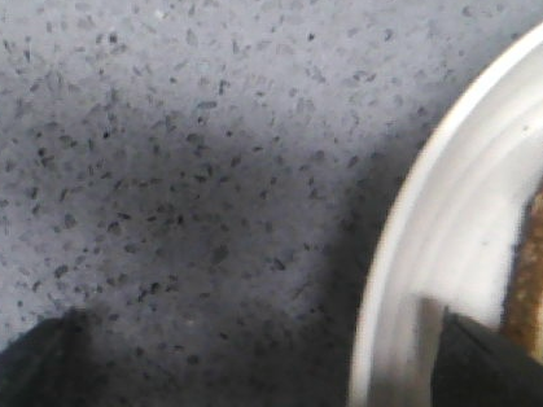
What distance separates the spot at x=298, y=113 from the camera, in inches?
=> Around 5.5 inches.
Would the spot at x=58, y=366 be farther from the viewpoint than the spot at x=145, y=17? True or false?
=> false
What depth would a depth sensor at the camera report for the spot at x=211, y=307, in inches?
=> I'd estimate 5.1 inches.
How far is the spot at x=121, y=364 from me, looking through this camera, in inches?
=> The depth is 4.9 inches.
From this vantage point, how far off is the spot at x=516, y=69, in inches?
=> The depth is 4.9 inches.
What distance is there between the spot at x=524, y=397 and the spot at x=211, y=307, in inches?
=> Somewhere around 2.5 inches.
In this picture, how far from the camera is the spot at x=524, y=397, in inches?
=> Roughly 3.3 inches.
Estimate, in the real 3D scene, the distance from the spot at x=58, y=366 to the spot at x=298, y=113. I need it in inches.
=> Around 2.9 inches, point to point.
